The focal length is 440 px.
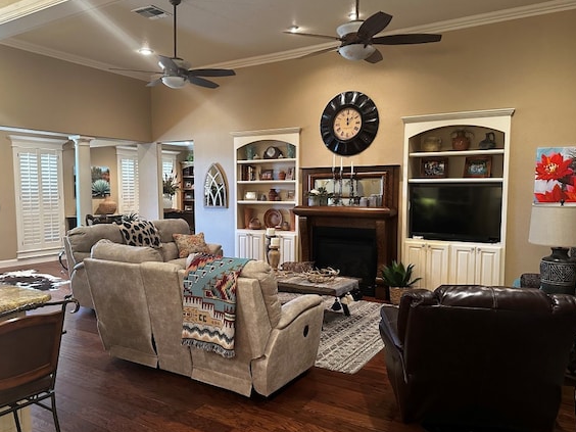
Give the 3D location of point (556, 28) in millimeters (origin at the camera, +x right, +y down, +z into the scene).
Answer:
(3122, -2189, 5199)

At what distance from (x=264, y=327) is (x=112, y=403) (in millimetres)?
1236

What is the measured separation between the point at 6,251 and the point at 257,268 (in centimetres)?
778

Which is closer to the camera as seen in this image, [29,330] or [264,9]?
[29,330]

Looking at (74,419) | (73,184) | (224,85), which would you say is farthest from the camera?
(73,184)

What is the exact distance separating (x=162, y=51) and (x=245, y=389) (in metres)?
5.53

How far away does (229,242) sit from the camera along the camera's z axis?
770cm

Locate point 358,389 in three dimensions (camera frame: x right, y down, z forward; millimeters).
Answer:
(539, 1320, 3312)

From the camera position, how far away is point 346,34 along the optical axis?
4.30 metres

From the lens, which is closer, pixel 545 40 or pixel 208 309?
pixel 208 309

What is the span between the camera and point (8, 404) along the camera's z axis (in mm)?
1911

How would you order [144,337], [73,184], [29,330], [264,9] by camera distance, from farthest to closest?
[73,184] → [264,9] → [144,337] → [29,330]

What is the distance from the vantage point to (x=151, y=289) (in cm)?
325

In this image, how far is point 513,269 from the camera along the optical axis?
5.51 meters

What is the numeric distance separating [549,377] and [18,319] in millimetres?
2673

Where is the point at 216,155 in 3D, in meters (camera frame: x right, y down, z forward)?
(-1.29, -1.07, 7.78)

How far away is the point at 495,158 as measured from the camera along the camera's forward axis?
18.8 ft

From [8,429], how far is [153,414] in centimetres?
85

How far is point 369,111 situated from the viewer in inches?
248

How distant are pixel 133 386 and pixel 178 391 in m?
0.38

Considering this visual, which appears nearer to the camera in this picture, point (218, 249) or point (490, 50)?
point (490, 50)

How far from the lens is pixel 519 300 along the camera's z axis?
2.26m

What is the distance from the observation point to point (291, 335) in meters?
3.10
